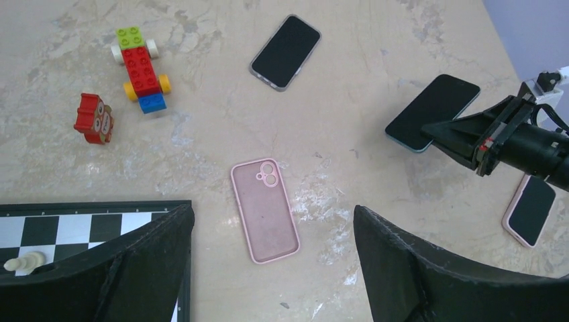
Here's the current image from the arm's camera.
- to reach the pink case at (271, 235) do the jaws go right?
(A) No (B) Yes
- A
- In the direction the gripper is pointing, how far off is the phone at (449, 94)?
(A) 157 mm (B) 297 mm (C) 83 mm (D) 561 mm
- B
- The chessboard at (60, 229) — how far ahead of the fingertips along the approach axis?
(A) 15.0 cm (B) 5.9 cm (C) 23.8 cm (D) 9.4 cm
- D
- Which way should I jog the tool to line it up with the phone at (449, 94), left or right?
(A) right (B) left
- A
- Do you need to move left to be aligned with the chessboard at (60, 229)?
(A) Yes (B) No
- A
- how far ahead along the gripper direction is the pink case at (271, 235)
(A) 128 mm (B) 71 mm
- A
